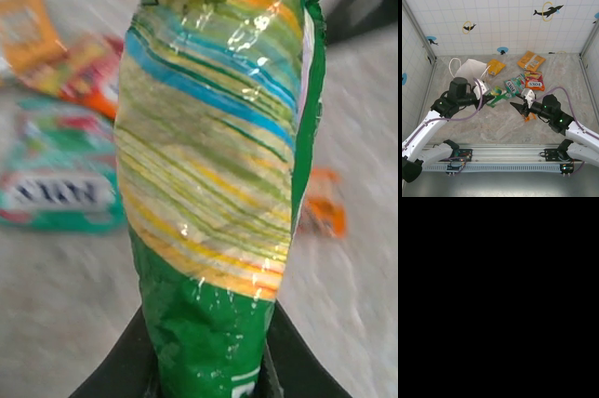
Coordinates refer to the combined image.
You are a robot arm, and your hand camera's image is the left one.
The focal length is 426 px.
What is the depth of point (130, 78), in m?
0.063
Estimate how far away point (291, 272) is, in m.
0.371
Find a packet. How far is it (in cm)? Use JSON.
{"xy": [216, 108], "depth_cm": 5.6}
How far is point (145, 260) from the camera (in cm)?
6.0
